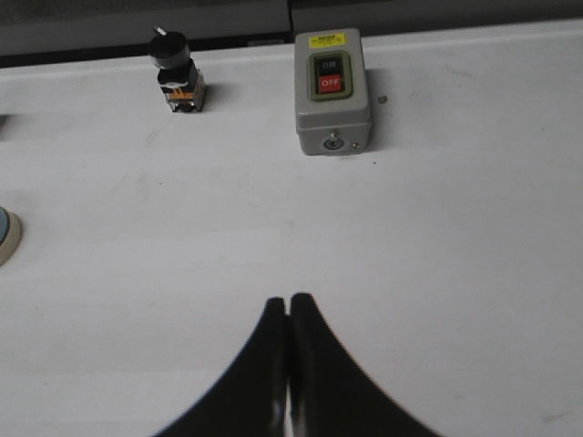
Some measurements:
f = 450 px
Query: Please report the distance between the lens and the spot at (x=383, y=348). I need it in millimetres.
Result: 286
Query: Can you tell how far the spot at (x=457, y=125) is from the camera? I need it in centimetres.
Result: 38.2
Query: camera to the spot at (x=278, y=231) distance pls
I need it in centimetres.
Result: 34.5
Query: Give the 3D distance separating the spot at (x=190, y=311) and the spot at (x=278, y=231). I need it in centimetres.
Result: 8.7
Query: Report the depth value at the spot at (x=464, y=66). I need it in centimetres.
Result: 42.1
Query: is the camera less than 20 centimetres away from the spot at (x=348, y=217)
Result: No
